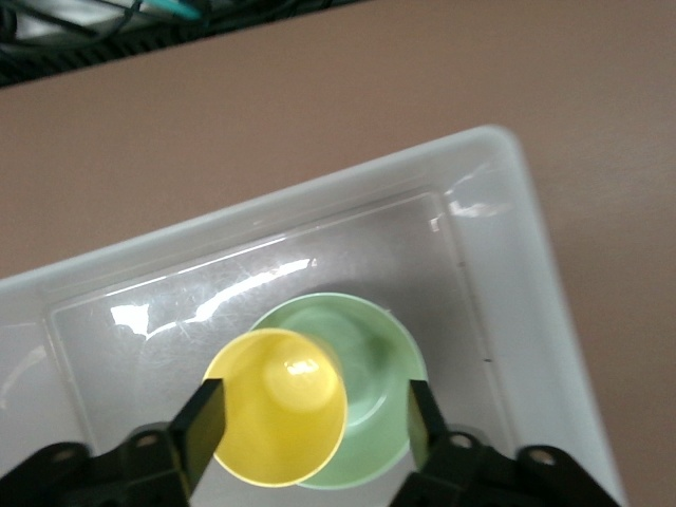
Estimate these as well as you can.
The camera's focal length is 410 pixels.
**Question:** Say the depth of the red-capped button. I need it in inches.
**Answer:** no red-capped button in this image

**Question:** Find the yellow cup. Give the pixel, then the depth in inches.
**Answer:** 277,406, 11.1 inches

